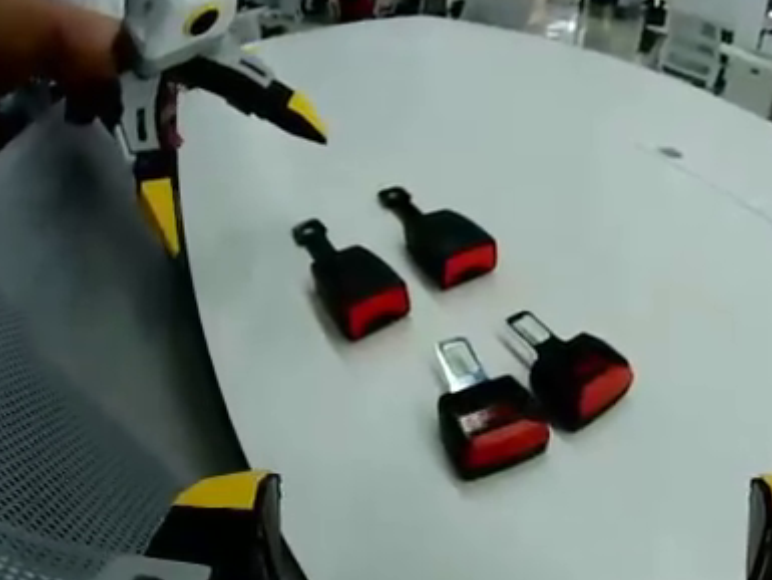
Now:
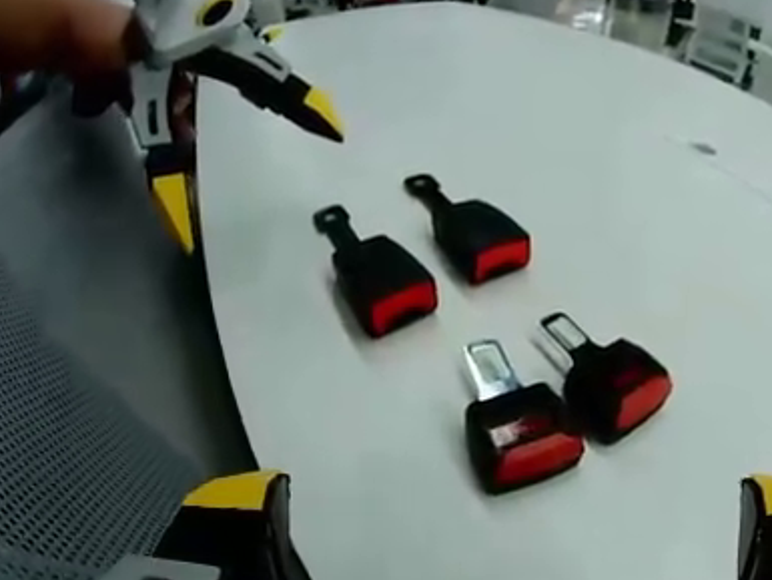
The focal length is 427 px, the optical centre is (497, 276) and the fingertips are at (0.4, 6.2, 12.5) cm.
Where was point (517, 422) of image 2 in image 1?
[485, 410]
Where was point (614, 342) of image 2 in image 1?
[576, 336]
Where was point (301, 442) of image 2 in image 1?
[287, 440]
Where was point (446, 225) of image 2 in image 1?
[417, 234]
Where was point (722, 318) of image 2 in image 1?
[686, 313]
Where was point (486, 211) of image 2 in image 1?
[455, 220]
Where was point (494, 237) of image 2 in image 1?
[462, 244]
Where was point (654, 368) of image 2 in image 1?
[615, 359]
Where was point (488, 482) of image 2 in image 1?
[461, 469]
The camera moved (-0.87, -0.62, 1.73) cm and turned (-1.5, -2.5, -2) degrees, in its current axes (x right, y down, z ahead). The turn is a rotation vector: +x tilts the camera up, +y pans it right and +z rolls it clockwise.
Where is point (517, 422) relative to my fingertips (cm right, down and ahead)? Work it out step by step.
Match in image 1: (485, 410)
Lens distortion: small
Without the rotation = (485, 410) rotated by (1.5, 2.5, 2) degrees = (499, 398)
Parallax in y = 398 - 422 = -24 px
Pixels from centre = 398 - 276 = 122 px
Depth = (focal length * move down - pixels from centre * move ahead) / parallax = (427 * (-0.62) - 122 * 1.73) / (-24) = (-264.74 - 211.06) / (-24) = -475.8 / (-24) = 19.8 cm
Right of the camera ≈ 1.0 cm
Down from the camera ≈ 7.1 cm
From the fingertips = (right, down, depth) - fingertips = (1.0, 7.1, 19.8) - (0.4, 6.2, 12.5) = (0.6, 0.9, 7.3) cm
Between the fingers? no
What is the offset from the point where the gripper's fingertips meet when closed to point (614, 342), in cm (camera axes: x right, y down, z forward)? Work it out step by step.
Match in image 1: (576, 336)
Lens distortion: too large to triangulate
Estimated depth ≈ 25.3 cm
Right of the camera ≈ 7.2 cm
Down from the camera ≈ 4.0 cm
From the fingertips = (right, down, depth) - fingertips = (7.2, 4.0, 25.3) - (0.4, 6.2, 12.5) = (6.8, -2.2, 12.8) cm
Between the fingers? no
